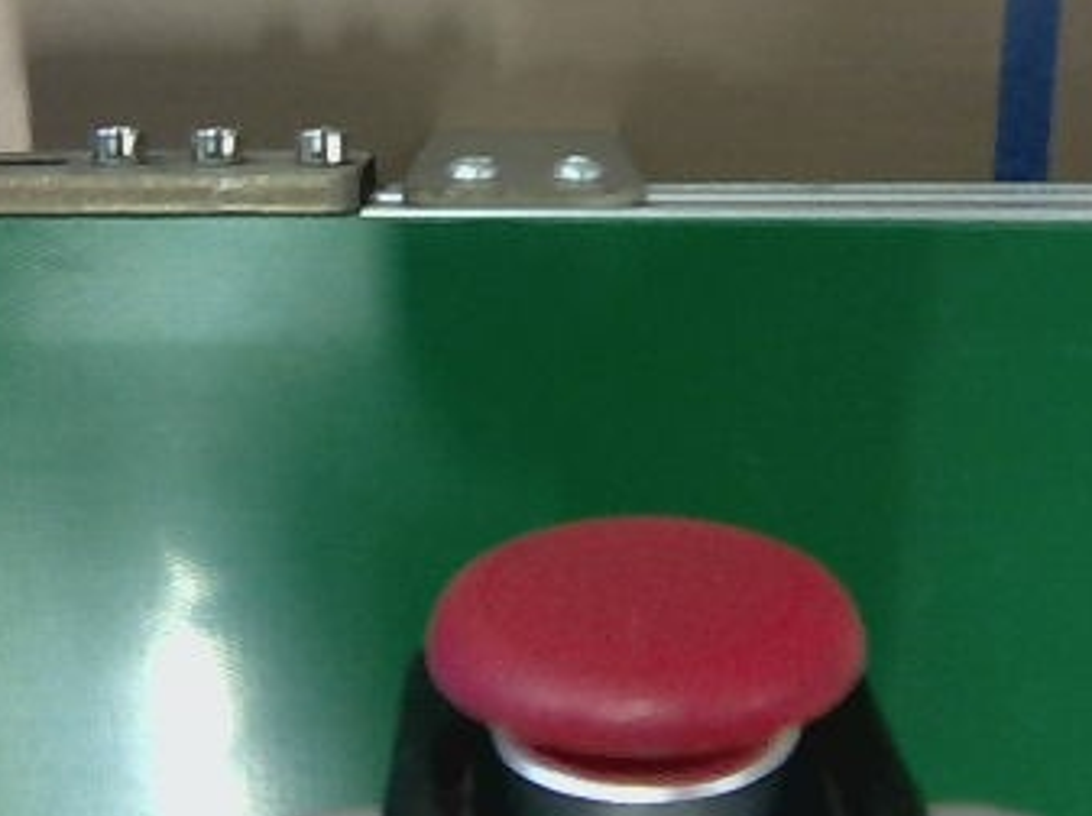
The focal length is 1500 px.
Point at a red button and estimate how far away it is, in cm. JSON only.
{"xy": [604, 639], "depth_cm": 13.8}
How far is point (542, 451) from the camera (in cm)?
21.4
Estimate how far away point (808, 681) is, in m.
0.133
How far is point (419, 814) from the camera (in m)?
0.124
